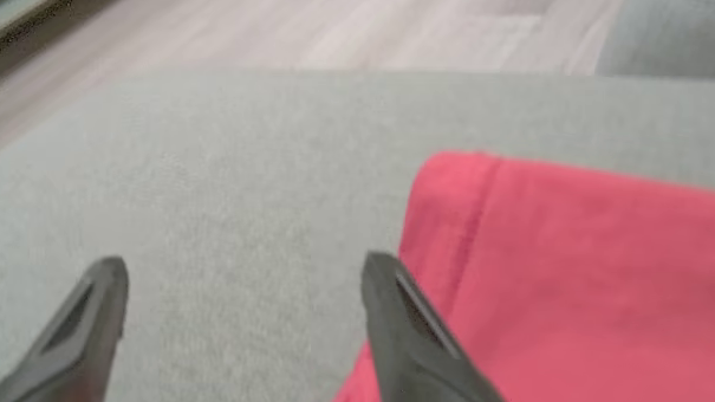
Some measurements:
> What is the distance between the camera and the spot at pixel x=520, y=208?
142 mm
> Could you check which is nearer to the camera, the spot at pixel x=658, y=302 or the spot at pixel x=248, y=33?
the spot at pixel x=658, y=302
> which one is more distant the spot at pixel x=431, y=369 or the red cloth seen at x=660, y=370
the red cloth seen at x=660, y=370
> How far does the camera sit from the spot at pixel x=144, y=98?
417 mm
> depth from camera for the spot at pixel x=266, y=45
1339 mm
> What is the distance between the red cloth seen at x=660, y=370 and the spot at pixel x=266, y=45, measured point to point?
1301 mm
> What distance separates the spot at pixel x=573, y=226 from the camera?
140 mm
